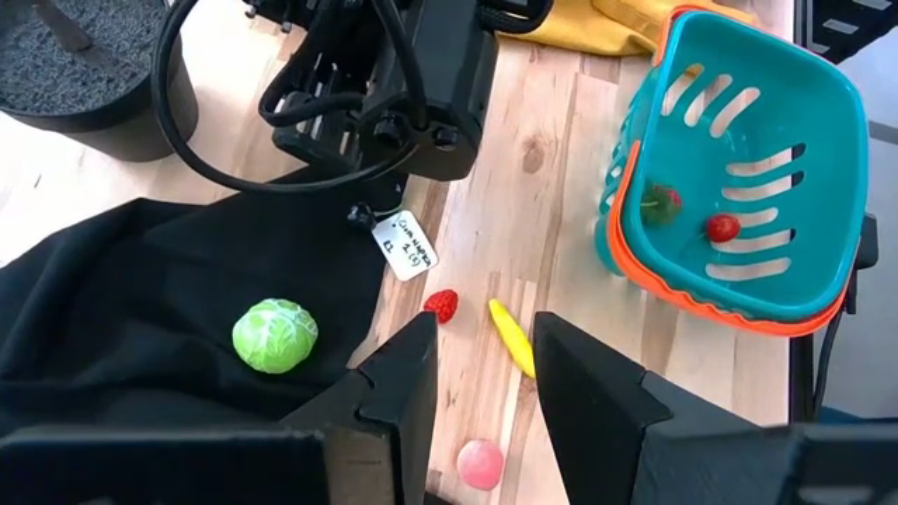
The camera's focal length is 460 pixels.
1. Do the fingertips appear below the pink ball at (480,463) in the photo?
No.
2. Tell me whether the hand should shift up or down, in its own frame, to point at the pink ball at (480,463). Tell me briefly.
You'd move down.
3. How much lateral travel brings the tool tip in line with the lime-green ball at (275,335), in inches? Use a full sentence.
To be in line with the lime-green ball at (275,335), the fingertips should slide 4.9 in left.
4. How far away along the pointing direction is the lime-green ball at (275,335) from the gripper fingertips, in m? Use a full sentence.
Depth-wise, along the approach, the lime-green ball at (275,335) lies in front of the fingers by 0.158 m.
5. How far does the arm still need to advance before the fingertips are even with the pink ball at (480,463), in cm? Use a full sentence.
The axial distance from the jaws to the pink ball at (480,463) is 15.0 cm.
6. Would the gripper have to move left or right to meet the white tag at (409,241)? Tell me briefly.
The white tag at (409,241) lies to the gripper's left.
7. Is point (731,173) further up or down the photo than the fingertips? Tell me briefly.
Point (731,173) is further up in the photo.
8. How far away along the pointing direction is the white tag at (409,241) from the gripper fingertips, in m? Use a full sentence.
Only counting the approach direction, the white tag at (409,241) is forward of the fingertip plane by 0.247 m.
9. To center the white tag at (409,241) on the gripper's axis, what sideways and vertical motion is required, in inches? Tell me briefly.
Move the gripper 1.8 in left and 2.2 in down.
